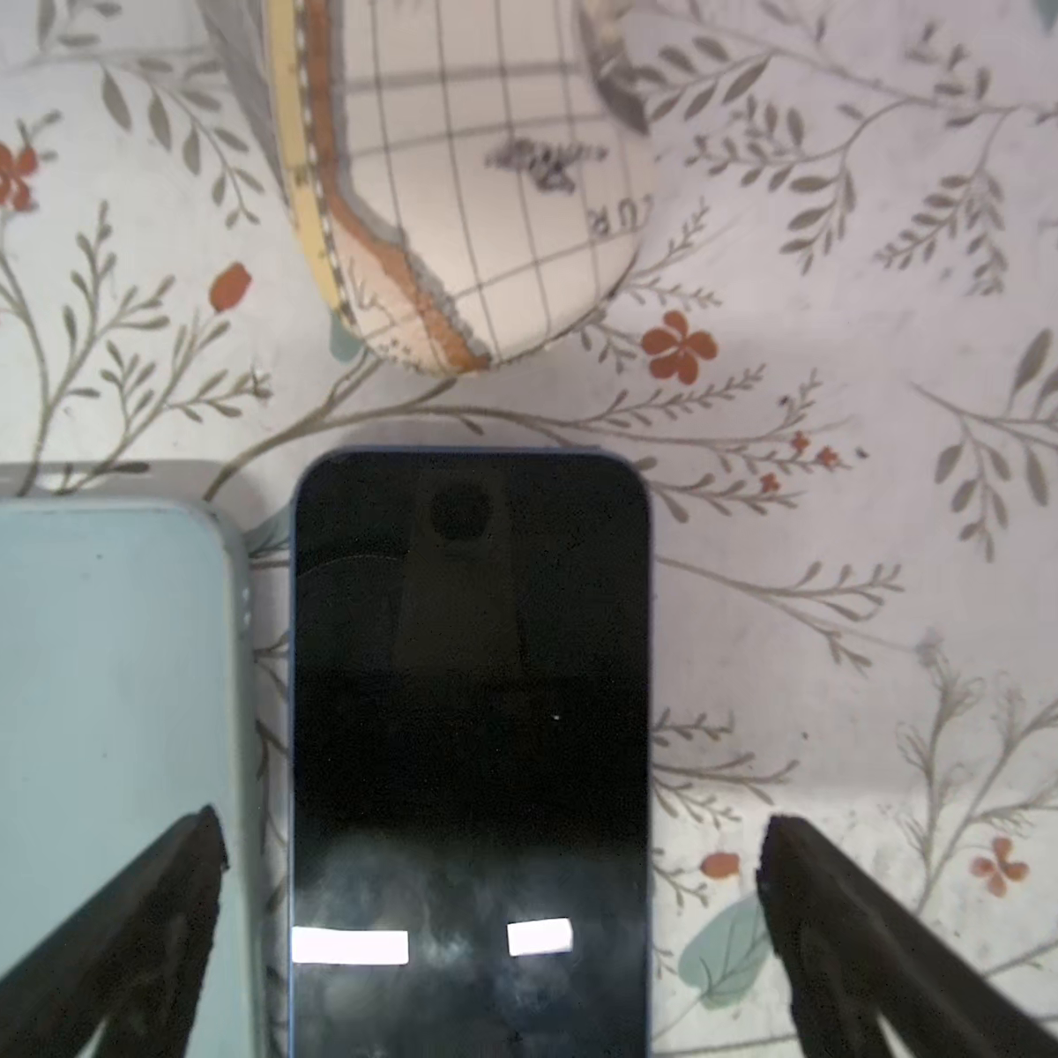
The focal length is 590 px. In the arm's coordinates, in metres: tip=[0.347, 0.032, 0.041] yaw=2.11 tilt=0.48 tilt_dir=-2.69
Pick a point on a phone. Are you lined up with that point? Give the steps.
Phone: pixel (469, 567)
Where the gripper would land: (492, 780)
Gap right in the image ~ -0.005 m
Gap up in the image ~ 0.042 m
Image right, in the arm's axes = (cos(yaw), sin(yaw)) = (cos(2.11), sin(2.11)) = (-0.513, 0.858)
Image up, in the arm's axes = (-sin(yaw), cos(yaw)) = (-0.858, -0.513)
Move = gap right * image right + gap up * image up = -0.005 * (-0.513, 0.858) + 0.042 * (-0.858, -0.513) = (-0.033, -0.026) m
New position = tip + move = (0.347, 0.032) + (-0.033, -0.026) = (0.314, 0.006) m
Length of the move = sqrt((-0.033)**2 + (-0.026)**2) = 0.042 m
Lined up (within 0.02 m)? 0.042 >= 0.02, so no
